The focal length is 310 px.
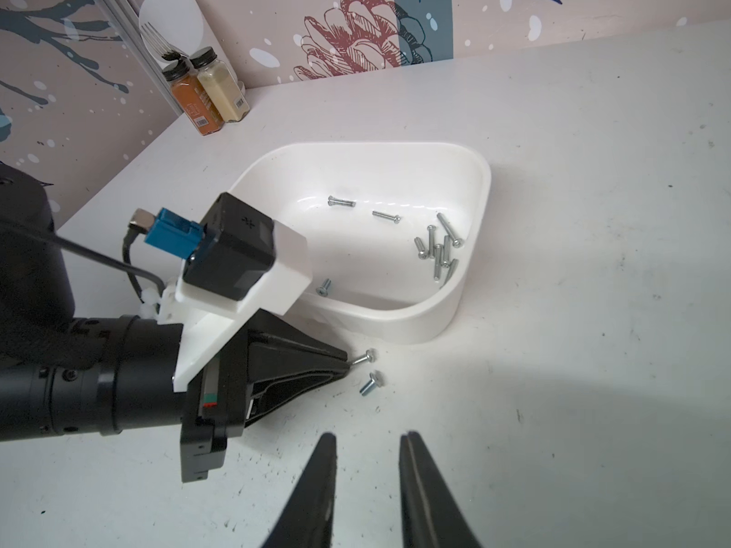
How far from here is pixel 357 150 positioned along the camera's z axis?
304mm

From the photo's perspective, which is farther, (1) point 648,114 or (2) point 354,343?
(1) point 648,114

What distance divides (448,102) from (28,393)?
0.48 m

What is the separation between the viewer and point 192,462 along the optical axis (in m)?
0.16

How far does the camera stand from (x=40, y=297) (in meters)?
0.12

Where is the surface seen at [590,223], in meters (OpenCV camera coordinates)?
(0.191, -0.040, 0.262)

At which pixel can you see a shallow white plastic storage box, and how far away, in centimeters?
(405, 327), 20.3 centimeters

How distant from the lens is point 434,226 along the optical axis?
29.5 centimetres

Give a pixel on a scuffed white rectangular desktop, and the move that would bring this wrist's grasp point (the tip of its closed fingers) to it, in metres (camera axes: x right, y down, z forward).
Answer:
(590, 331), offset (0.156, -0.013, 0.119)

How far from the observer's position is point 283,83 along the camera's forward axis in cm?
63.9

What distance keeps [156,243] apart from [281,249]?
0.05 meters

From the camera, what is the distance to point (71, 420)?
148 mm

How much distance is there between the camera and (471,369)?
21.9 cm

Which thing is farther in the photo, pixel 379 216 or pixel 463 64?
pixel 463 64

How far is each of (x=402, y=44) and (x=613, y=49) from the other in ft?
0.99

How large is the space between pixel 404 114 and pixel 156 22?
0.43 meters

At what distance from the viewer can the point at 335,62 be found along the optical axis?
0.58 m

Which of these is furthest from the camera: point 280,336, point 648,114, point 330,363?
point 648,114

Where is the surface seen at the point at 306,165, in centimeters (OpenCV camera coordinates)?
(-6.6, -11.2, 34.0)
